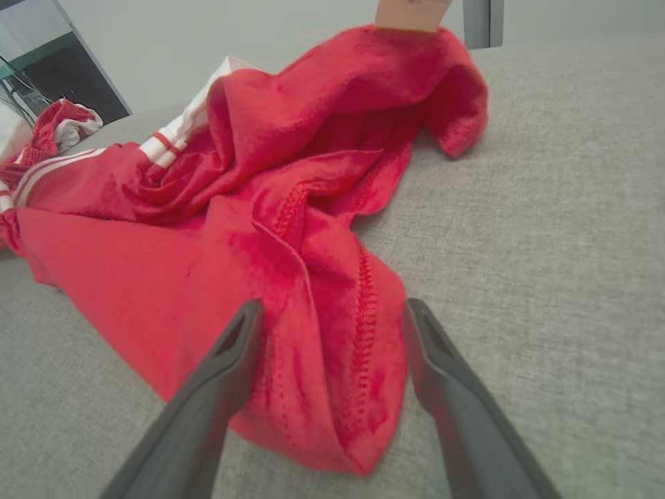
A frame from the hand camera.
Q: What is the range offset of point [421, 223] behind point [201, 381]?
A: 7.3 cm
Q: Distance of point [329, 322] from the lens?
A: 10.5 cm
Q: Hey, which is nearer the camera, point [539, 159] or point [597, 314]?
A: point [597, 314]
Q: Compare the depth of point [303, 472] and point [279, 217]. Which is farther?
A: point [279, 217]
